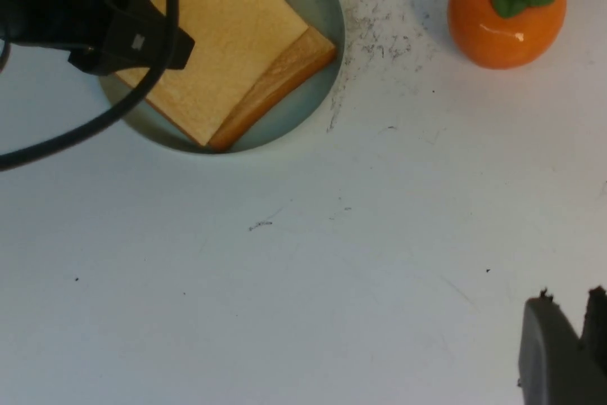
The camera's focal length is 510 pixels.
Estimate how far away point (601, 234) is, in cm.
36.5
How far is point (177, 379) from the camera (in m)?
0.34
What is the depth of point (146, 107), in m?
0.38
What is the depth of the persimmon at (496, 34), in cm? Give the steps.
True size ≈ 7.3 cm
Edges: (451, 34), (557, 34)
Apparent size = 557 − 451 = 106 px
Distance = focal length × true size ÷ apparent size = 510 × 7.3 ÷ 106 = 35.1 cm
